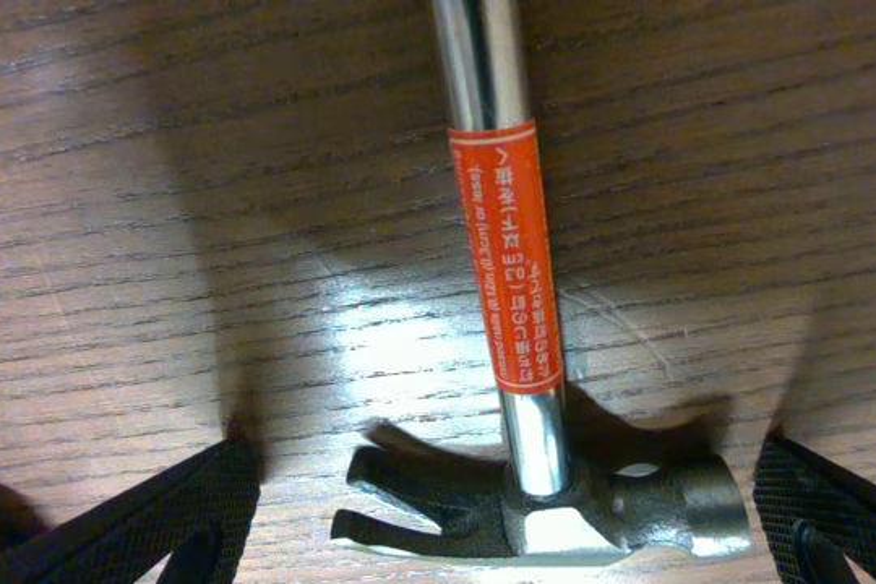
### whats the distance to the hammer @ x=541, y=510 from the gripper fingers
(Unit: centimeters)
It measures 1.3 centimeters.

